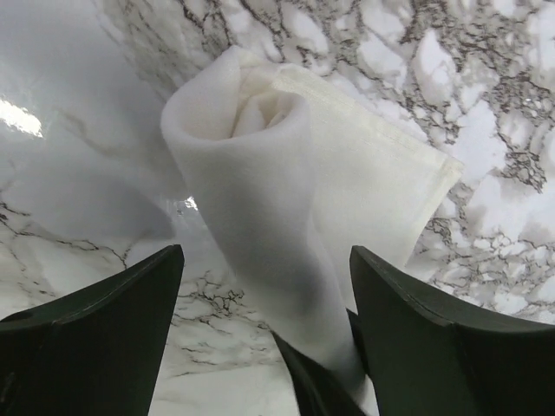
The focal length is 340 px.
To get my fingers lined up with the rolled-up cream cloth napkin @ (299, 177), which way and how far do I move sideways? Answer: right by 15 mm
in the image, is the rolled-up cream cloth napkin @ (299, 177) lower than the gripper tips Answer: no
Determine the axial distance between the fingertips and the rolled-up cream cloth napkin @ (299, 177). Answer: 21 mm
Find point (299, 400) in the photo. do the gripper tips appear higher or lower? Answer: higher
